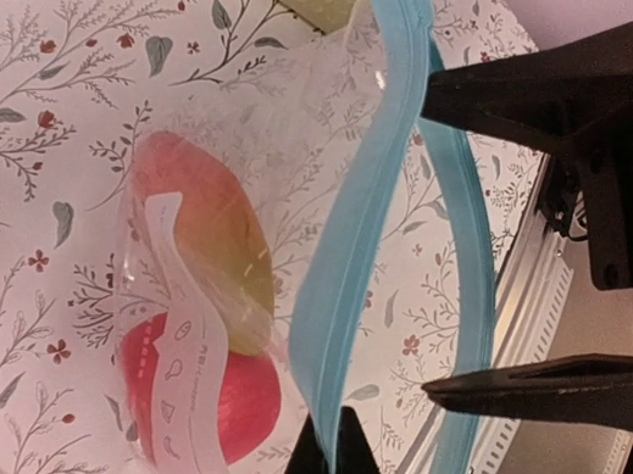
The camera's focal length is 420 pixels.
From the camera's viewpoint, is point column 272, row 177 closer in than point column 59, row 350?
No
Measure the straight-line distance from point column 222, row 177 to point column 449, row 352.
Around 24.5 cm
How far does the camera sit from point column 447, row 373?
Around 34.6 cm
i need the depth for point column 303, row 124
Around 30.4 cm
Estimate the real-world distance between point column 200, row 110 and point column 447, row 373.
Around 29.6 cm
Please report the distance between the lens and point column 200, row 110.
Around 26.8 cm
